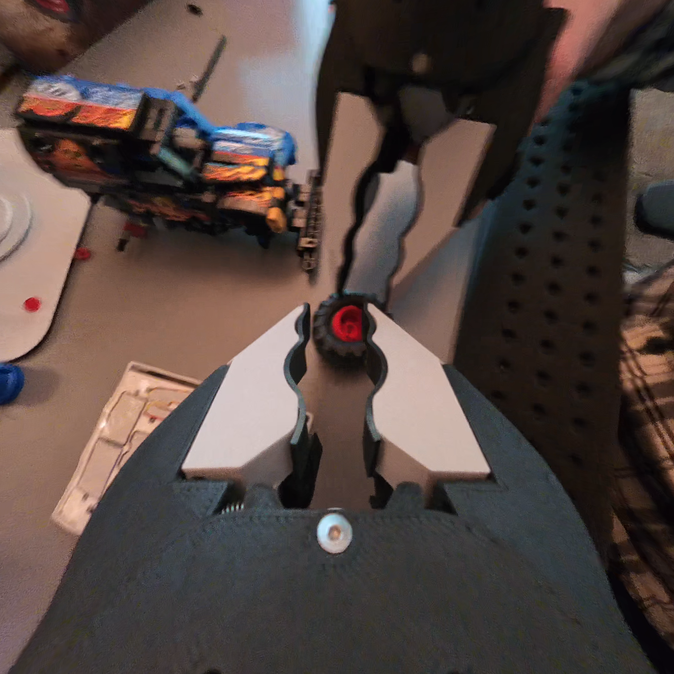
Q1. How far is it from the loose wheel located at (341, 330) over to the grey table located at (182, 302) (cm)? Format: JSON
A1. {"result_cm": 13.2}

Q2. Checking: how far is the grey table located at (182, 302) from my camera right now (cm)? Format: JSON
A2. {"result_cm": 22.2}

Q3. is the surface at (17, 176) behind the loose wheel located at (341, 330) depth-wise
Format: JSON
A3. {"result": true}

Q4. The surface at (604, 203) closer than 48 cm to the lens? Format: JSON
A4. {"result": true}

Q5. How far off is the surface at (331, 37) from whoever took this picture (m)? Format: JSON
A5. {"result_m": 0.124}

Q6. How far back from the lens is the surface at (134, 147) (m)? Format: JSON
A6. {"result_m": 0.164}

